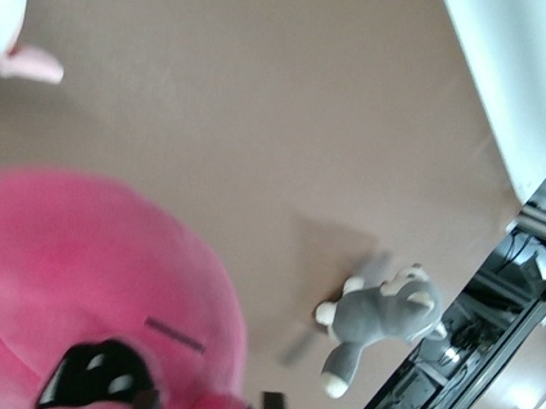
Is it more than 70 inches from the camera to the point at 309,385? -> nope
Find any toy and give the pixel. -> 71,284
